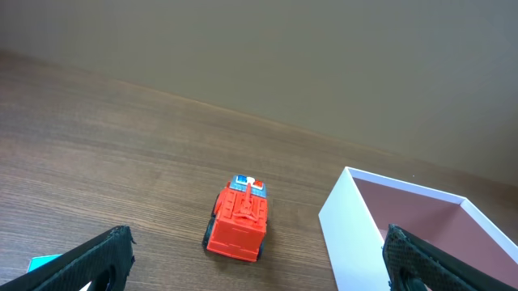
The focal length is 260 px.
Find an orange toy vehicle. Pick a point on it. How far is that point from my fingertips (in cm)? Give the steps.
Where the fingertips would meet: at (256, 239), depth ≈ 9.5 cm
Orange toy vehicle: at (236, 227), depth ≈ 24.6 cm
Forward = object depth − fingertip depth = 24.6 − 9.5 = 15.1 cm
Right of the fingertips ≈ -2.0 cm
Down from the fingertips ≈ 4.2 cm
Straight-line distance = √(forward² + right² + down²) = √(15.1² + (-2.0)² + 4.2²) = 15.8 cm
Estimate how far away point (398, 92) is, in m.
0.61
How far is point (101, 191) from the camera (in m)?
0.31
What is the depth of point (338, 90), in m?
0.60
